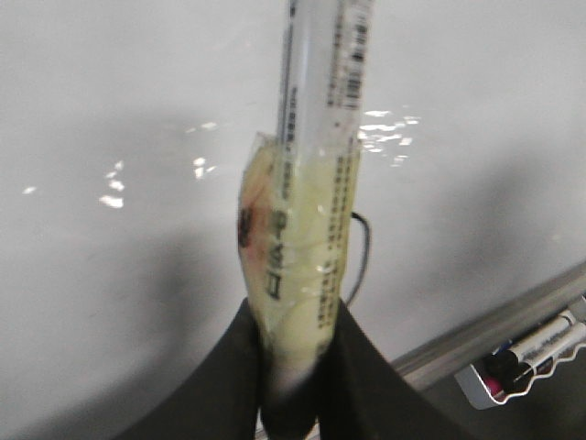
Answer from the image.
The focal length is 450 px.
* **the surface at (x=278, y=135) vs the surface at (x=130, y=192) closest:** surface at (x=278, y=135)
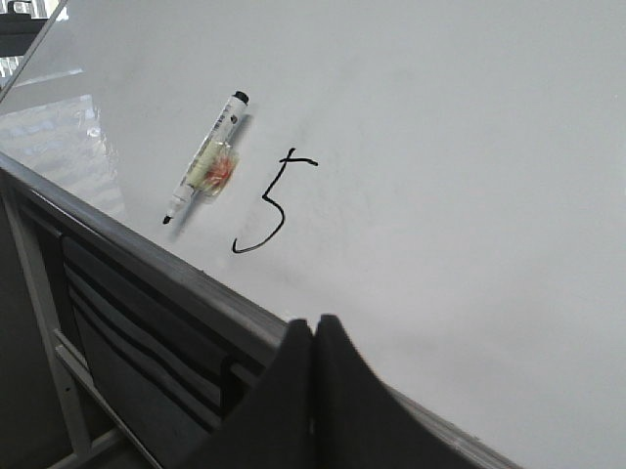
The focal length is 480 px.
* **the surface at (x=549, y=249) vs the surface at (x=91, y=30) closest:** surface at (x=549, y=249)
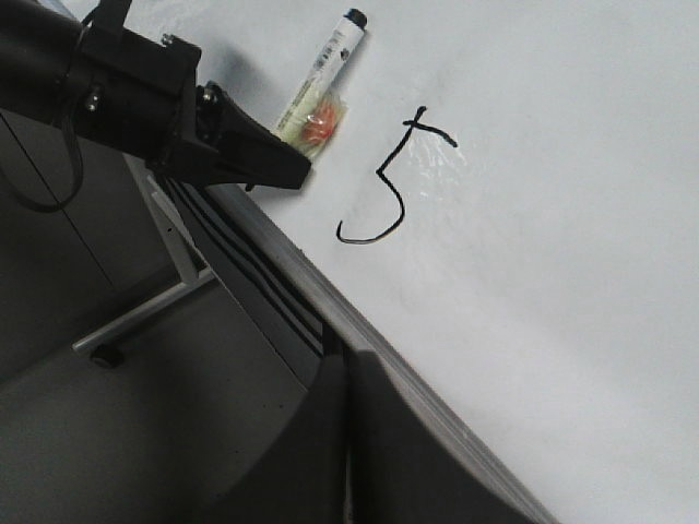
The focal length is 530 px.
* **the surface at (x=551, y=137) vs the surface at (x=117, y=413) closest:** surface at (x=551, y=137)
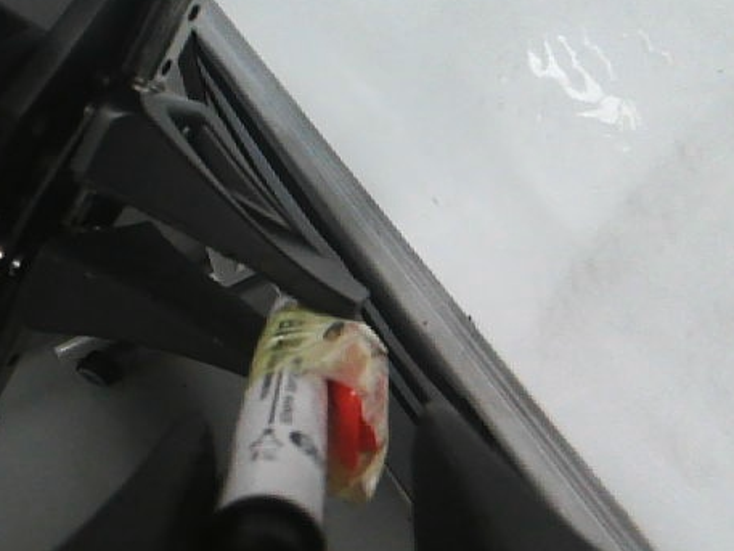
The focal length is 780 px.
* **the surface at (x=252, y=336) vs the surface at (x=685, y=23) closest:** surface at (x=252, y=336)
